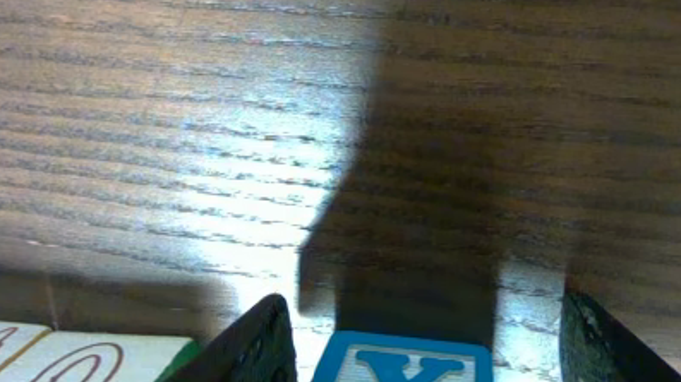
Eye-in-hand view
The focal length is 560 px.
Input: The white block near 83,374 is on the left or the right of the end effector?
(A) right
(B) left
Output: (B)
